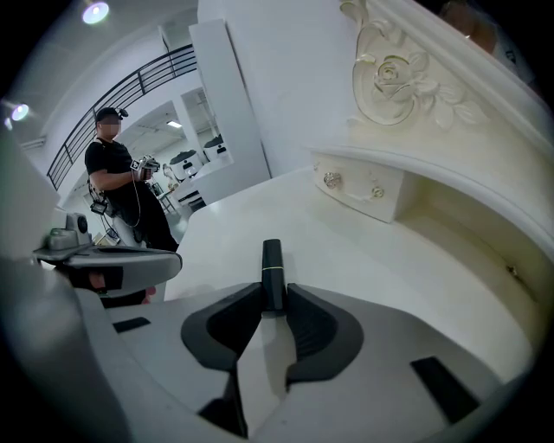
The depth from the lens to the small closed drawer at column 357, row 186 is 0.150 meters.
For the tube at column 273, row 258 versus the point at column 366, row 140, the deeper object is the point at column 366, row 140.
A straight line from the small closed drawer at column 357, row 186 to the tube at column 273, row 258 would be 0.137 meters long.
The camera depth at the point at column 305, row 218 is 0.187 meters.
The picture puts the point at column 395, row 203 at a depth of 0.116 meters.
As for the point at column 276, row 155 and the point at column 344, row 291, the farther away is the point at column 276, row 155.
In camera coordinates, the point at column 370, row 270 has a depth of 0.103 meters.
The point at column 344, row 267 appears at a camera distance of 0.114 meters.
